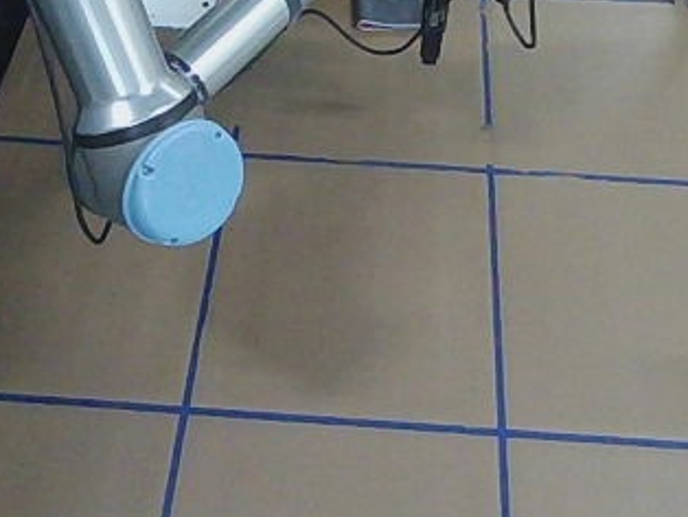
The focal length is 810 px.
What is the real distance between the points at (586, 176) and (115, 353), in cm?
73.3
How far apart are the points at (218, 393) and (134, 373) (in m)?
0.115
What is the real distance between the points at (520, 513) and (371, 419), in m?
0.206
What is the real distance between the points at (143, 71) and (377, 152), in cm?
61.8
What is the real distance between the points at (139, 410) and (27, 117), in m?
0.539
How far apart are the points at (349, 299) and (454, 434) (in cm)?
22.9
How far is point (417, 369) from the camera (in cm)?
105.8
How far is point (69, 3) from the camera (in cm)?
64.8
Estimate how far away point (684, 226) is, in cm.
118.3
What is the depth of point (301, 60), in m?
1.374
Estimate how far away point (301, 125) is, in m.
1.290
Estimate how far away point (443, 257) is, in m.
1.151
